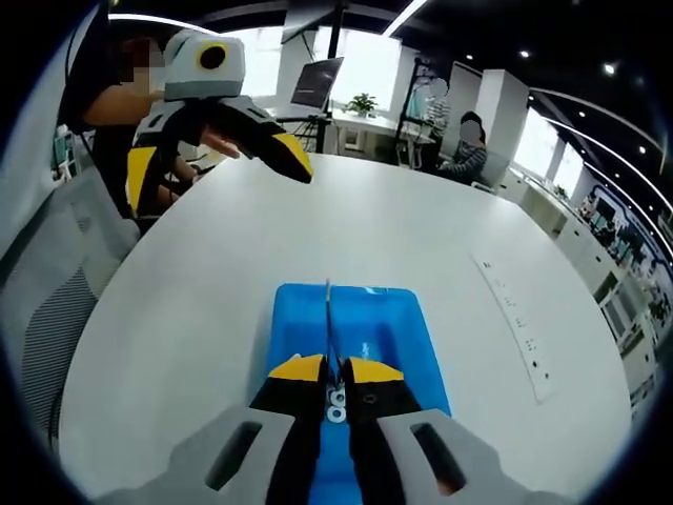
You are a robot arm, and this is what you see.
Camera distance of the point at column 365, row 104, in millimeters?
Estimated at 2511 mm.
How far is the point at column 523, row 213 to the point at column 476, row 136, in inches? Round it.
~48 in
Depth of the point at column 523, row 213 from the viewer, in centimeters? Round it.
Maybe 70 cm.
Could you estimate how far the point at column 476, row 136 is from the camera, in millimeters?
About 1460 mm.
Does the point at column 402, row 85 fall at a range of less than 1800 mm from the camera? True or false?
false
